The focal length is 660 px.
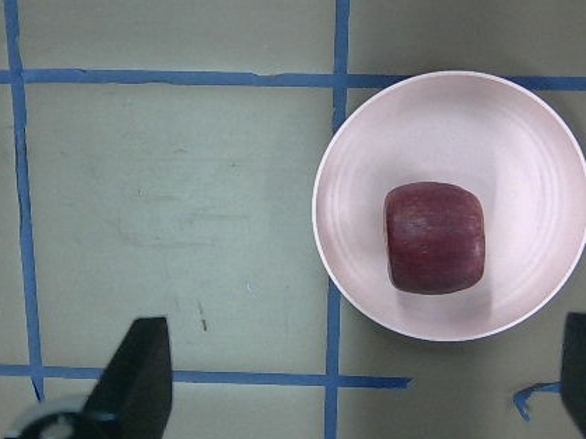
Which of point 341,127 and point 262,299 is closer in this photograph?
point 341,127

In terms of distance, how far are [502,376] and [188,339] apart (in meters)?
0.248

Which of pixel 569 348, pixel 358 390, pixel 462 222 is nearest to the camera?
pixel 569 348

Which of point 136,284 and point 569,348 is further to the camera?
point 136,284

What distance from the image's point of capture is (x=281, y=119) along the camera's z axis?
18.70 inches

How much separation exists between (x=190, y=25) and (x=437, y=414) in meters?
0.353

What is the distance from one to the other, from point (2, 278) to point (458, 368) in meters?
0.362

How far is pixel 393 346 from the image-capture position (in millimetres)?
515

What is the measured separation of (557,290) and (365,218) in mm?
145

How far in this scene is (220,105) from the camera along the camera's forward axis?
0.475m

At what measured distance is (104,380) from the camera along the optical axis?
12.0cm

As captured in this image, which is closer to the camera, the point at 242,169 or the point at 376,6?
the point at 376,6

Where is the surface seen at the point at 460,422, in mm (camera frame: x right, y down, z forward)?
(133, 161, 527)

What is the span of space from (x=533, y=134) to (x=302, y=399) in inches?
10.64

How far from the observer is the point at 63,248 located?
0.512 m

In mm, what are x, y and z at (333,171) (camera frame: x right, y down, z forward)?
(29, -35, 467)

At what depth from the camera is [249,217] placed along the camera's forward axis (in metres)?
0.496

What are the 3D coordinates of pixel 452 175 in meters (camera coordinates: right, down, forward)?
(0.116, -0.032, 0.473)

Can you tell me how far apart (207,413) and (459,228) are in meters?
0.265

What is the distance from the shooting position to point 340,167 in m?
0.469

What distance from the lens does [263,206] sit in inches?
19.39

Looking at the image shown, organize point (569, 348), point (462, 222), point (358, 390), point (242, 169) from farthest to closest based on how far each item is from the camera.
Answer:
1. point (358, 390)
2. point (242, 169)
3. point (462, 222)
4. point (569, 348)

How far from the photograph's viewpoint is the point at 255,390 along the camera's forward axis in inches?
20.96
